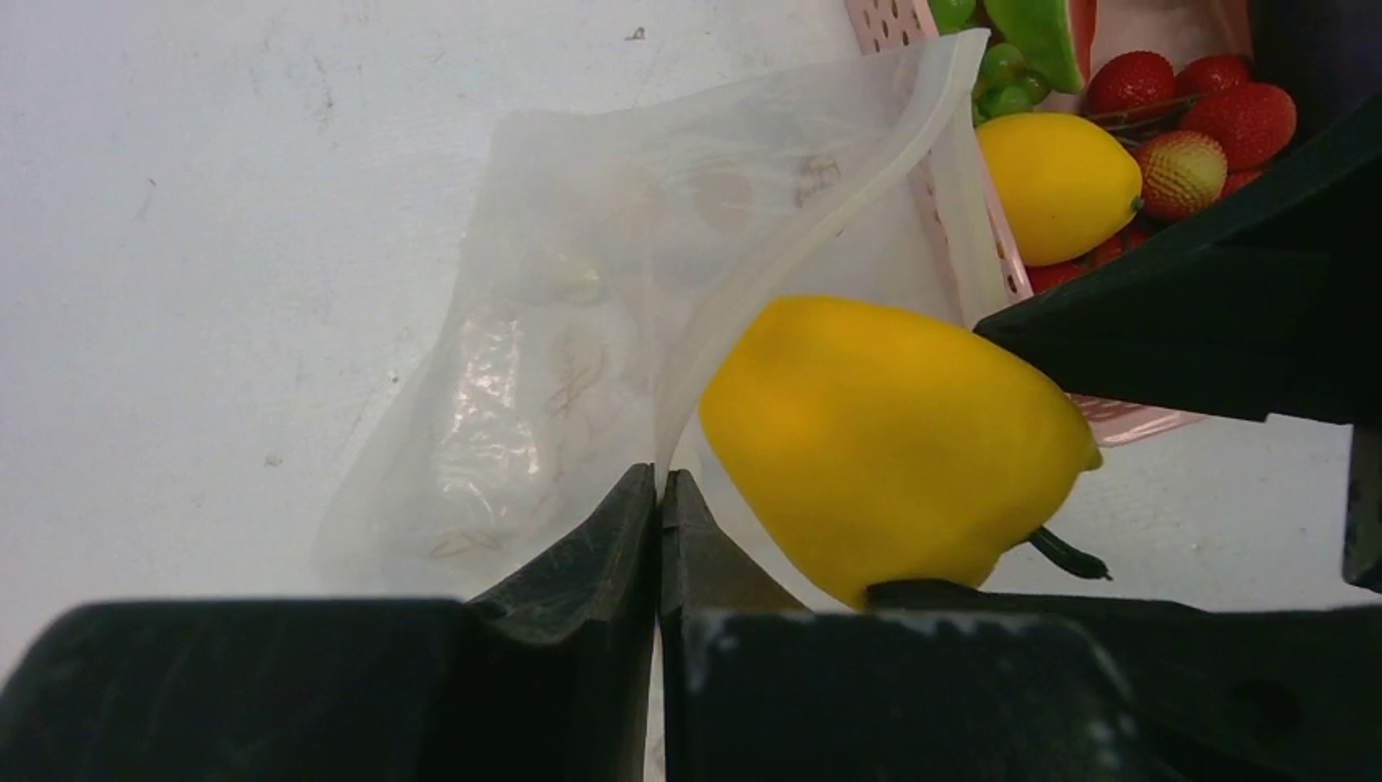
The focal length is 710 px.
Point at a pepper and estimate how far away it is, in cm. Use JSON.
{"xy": [889, 440], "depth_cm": 14.8}
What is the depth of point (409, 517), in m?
0.342
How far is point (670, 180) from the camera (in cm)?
36.4
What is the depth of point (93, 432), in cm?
34.3
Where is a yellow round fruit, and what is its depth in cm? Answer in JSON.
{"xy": [1060, 180], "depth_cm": 28.7}
